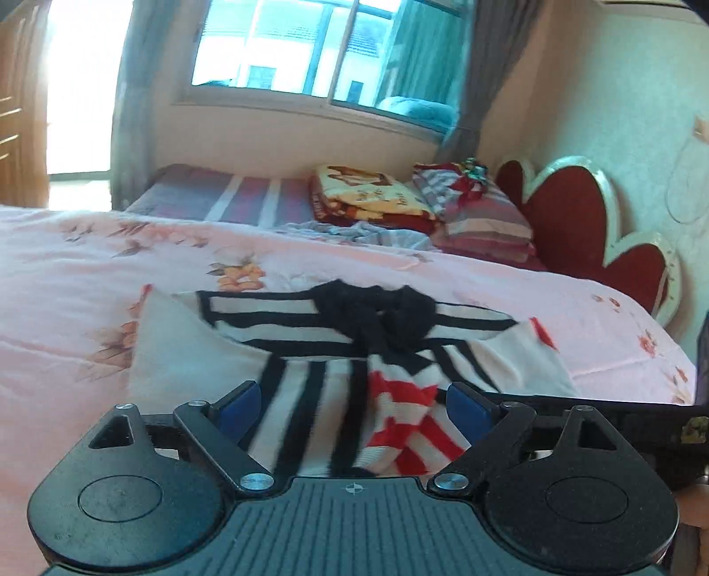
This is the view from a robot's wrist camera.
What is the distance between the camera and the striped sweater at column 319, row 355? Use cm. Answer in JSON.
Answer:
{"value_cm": 30}
